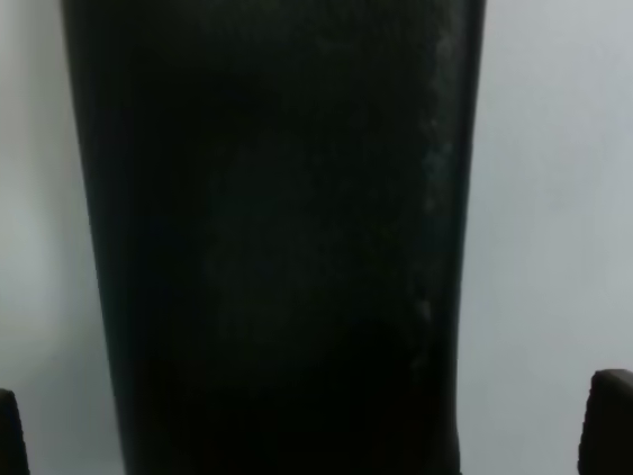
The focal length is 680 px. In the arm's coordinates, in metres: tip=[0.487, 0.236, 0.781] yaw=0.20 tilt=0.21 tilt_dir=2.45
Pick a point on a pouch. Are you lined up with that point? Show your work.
Pouch: at (278, 271)
Spot straight below the gripper: (306, 411)
Gap right in the image ≈ -0.004 m
Gap up in the image ≈ 0.027 m
Image right, in the arm's axes = (cos(yaw), sin(yaw)) = (cos(0.20), sin(0.20)) = (0.980, 0.199)
Image up, in the arm's axes = (-sin(yaw), cos(yaw)) = (-0.199, 0.980)
Move = gap right · image right + gap up · image up = -0.004 · (0.980, 0.199) + 0.027 · (-0.199, 0.980) = (-0.009, 0.026) m
Target = tip + move = (0.487, 0.236) + (-0.009, 0.026) = (0.478, 0.262) m
Distance to move = √((-0.009)² + 0.026²) = 0.028 m
Lined up (within 0.02 m)? 0.028 ≥ 0.02, so no
